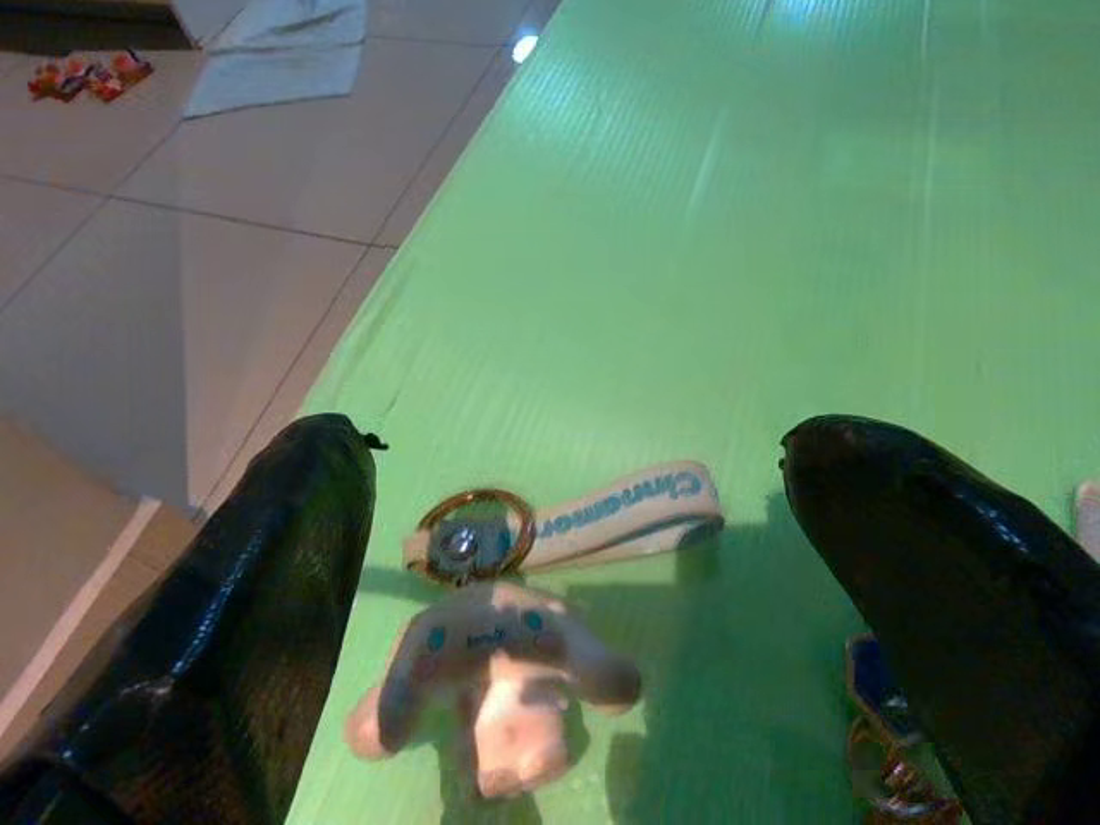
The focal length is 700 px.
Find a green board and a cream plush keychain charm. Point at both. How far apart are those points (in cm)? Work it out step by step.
Green board: at (727, 222), depth ≈ 19.5 cm
Cream plush keychain charm: at (502, 648), depth ≈ 12.6 cm
Offset in the image plane ≈ 11.2 cm
Depth offset = 19.5 - 12.6 = 6.9 cm
Total distance = sqrt(offset in the image plane^2 + depth offset^2) = sqrt(11.2^2 + 6.9^2) = 13.2 cm
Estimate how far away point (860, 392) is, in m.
0.161
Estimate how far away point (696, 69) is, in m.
0.239
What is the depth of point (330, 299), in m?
0.954
